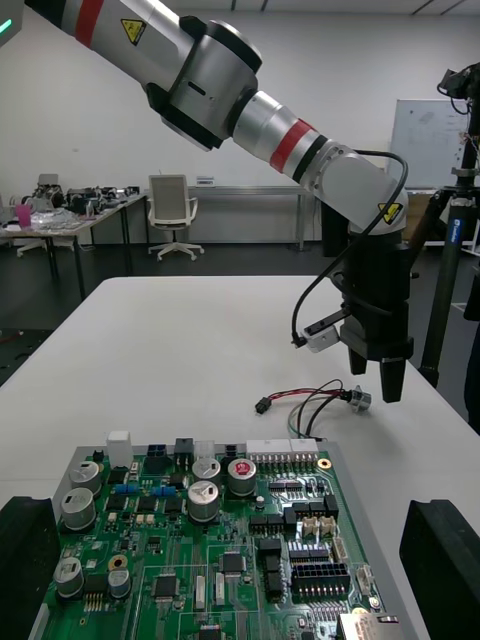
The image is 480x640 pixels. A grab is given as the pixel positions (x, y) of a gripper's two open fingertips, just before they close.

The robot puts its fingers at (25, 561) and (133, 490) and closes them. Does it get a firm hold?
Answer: Yes

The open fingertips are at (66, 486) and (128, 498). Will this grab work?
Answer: No

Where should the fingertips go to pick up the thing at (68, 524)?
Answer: [[37, 517], [122, 514]]

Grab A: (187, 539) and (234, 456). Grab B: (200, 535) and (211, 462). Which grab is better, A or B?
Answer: B

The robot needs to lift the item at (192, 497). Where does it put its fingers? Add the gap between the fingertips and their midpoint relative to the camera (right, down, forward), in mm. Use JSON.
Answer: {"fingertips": [[172, 496], [274, 493]], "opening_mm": 63, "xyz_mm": [-7, 107, 240]}

